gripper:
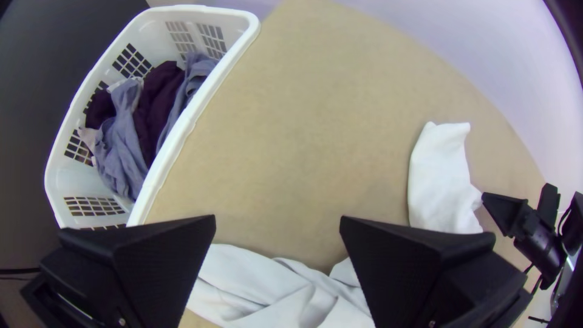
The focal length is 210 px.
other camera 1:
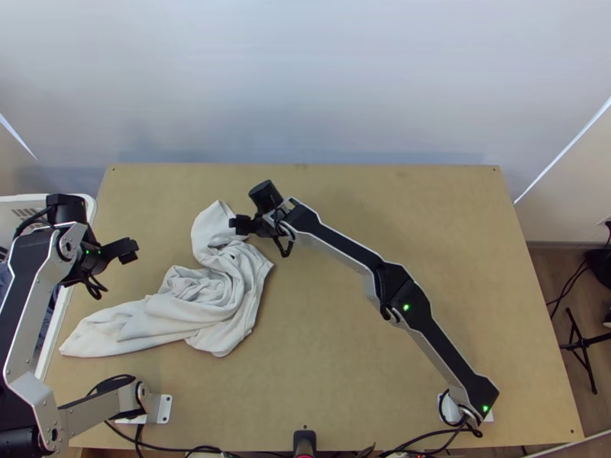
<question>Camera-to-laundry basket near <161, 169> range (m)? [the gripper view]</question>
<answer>approximately 0.251 m</answer>
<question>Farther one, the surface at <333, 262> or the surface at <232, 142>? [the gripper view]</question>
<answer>the surface at <232, 142></answer>
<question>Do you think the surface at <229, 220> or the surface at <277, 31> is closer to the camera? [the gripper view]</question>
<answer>the surface at <229, 220></answer>
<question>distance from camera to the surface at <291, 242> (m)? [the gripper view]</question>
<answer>approximately 0.236 m</answer>
